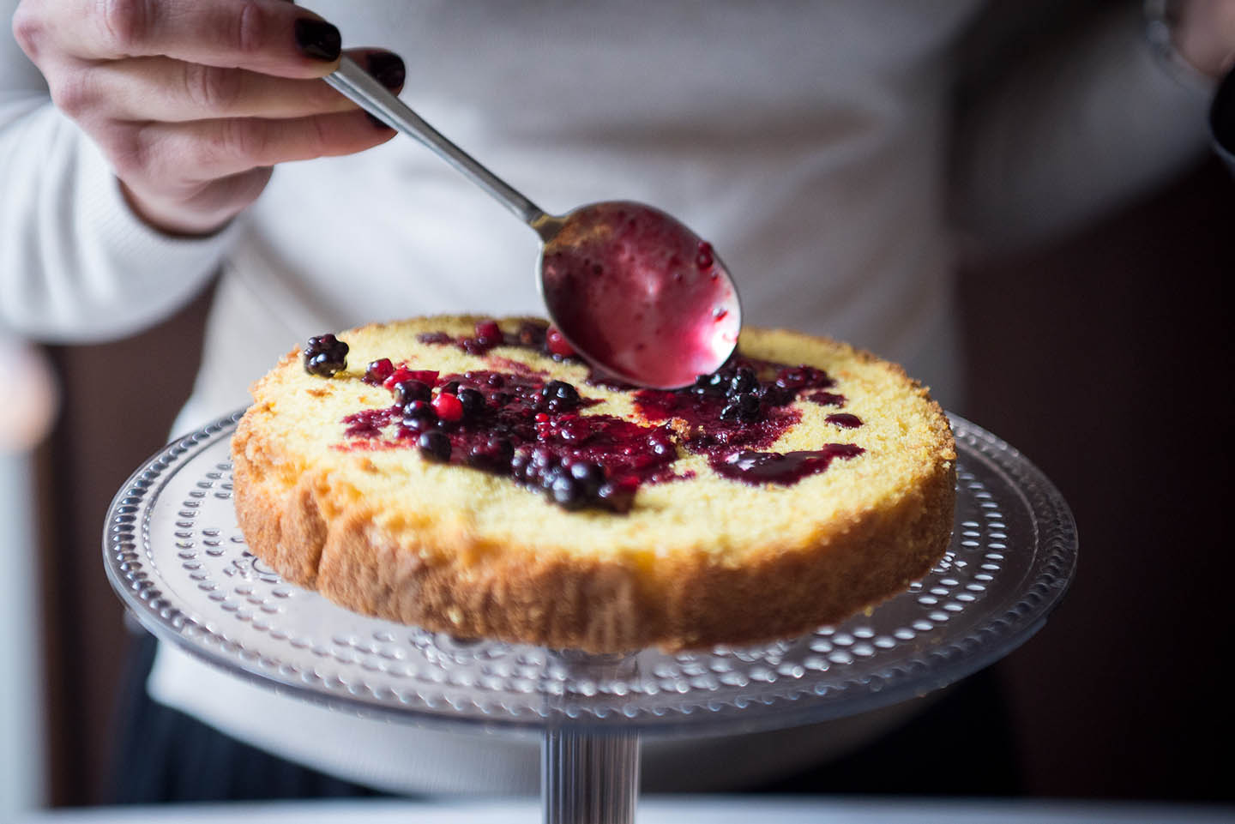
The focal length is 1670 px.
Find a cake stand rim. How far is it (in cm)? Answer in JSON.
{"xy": [681, 720], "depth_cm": 42.7}
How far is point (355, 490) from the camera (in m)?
0.502
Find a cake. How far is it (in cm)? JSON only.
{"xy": [593, 485], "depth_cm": 49.7}
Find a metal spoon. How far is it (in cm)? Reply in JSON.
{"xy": [600, 268], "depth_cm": 59.9}
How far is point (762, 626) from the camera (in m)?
0.487
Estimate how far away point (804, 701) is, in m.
0.437
